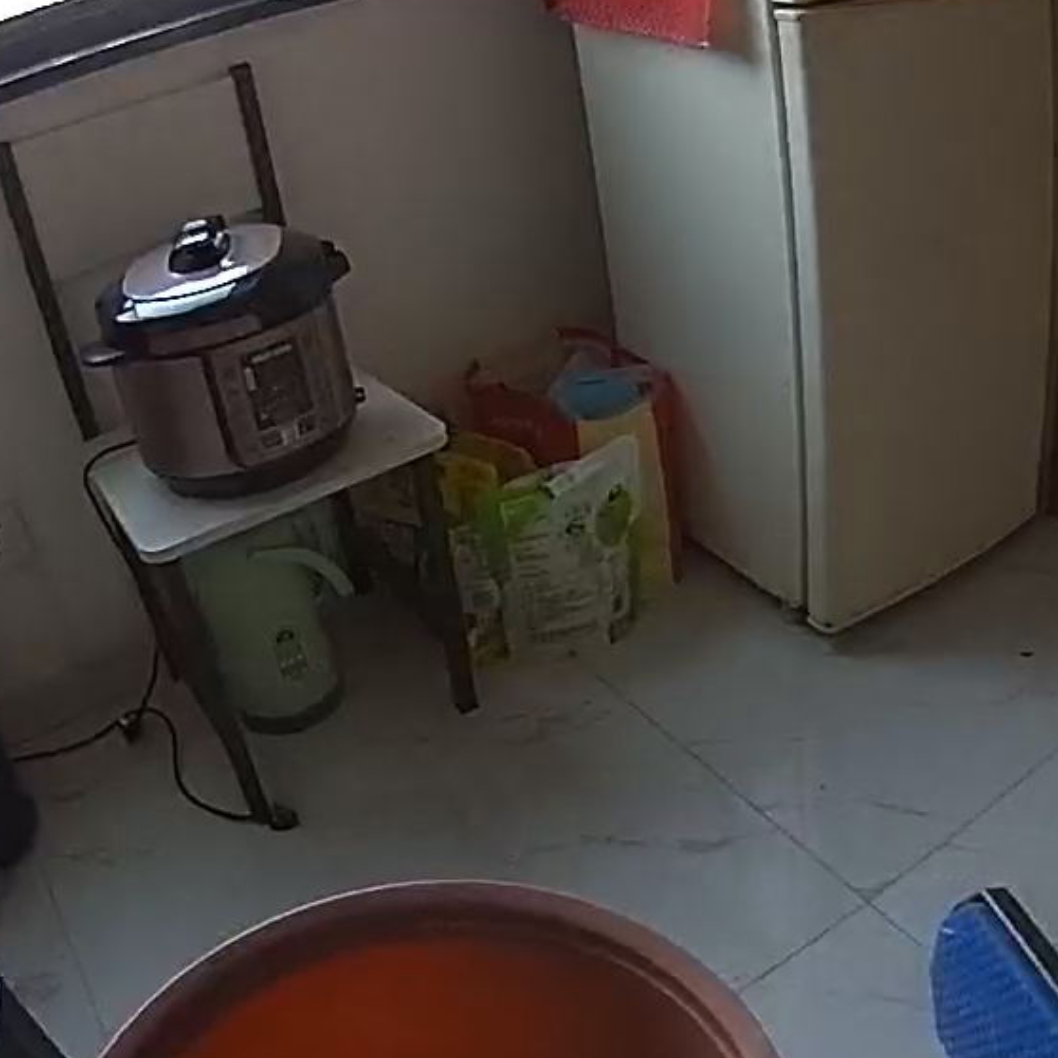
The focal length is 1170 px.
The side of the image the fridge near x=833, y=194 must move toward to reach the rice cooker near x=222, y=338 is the left.
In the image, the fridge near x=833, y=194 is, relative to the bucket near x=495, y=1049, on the right.
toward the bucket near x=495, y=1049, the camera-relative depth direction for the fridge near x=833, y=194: closer
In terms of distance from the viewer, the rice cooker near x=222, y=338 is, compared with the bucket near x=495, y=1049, farther.
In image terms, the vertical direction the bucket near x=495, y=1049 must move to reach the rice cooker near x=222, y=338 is up.
